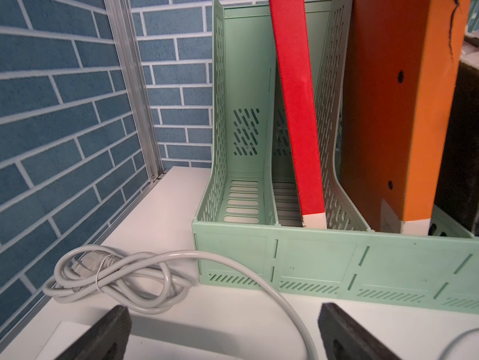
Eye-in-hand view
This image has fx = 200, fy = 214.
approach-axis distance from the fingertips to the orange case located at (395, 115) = 10.8 cm
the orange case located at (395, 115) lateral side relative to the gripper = right
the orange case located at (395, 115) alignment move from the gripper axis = 13.8 cm to the right, then 6.4 cm up
